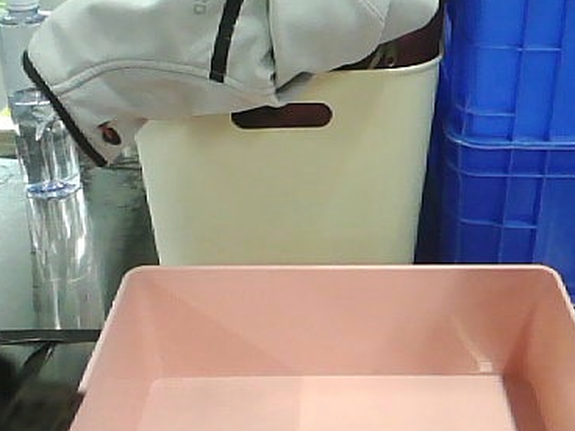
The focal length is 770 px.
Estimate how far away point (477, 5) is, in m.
0.58
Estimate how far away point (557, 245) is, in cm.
66.7
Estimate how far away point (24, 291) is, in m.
0.72
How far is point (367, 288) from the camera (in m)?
0.58
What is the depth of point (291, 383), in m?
0.61
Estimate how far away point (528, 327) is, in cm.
59.2
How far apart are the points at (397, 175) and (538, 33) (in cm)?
15.5
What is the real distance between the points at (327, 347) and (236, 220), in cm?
12.7
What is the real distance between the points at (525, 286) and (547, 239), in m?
0.10
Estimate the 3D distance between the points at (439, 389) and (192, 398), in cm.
19.1
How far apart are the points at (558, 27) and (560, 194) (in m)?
0.14
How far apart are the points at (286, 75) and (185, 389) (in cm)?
27.4
